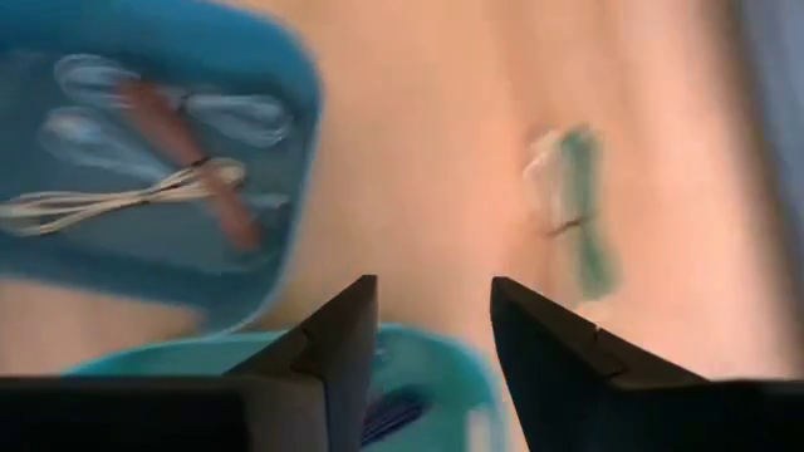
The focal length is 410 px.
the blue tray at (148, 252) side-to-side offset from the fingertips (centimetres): 21.6 to the left
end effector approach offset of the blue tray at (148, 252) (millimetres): 204
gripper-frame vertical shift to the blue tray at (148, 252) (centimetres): 8.2 down
